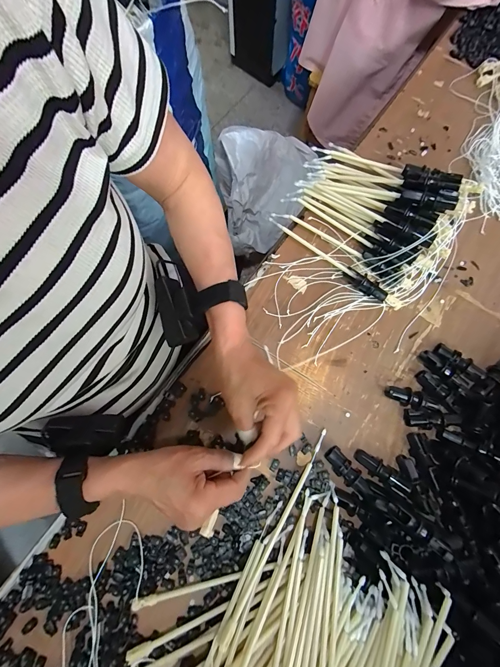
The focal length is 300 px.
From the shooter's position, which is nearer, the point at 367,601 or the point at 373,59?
the point at 367,601

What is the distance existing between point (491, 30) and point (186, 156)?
2.210ft

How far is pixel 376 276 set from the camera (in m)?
0.439

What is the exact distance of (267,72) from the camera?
1.306 meters

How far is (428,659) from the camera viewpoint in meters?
0.283

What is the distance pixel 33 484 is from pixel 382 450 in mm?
388

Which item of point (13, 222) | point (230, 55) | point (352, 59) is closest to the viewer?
point (13, 222)

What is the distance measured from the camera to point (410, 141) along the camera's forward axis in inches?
19.63

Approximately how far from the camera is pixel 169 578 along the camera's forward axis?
34.4 centimetres

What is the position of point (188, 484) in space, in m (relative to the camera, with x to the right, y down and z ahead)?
(-0.056, 0.137, 0.274)

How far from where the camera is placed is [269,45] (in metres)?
1.211

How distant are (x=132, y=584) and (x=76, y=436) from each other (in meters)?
0.187

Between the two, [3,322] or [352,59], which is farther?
[352,59]

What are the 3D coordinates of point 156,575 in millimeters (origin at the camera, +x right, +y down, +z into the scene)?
(-107, 276, 344)

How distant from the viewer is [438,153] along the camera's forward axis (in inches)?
19.50

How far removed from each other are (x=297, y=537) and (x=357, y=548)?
68 millimetres

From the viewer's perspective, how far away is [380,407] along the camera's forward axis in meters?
0.402

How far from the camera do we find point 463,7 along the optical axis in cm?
54.7

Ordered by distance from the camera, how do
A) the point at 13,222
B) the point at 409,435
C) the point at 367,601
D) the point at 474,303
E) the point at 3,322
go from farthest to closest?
1. the point at 474,303
2. the point at 409,435
3. the point at 367,601
4. the point at 3,322
5. the point at 13,222

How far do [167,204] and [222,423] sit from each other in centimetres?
26.9

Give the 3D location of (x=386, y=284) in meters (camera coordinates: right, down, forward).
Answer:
(0.197, -0.071, 0.435)

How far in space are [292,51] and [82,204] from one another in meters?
1.347

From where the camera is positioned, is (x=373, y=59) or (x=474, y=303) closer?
(x=474, y=303)
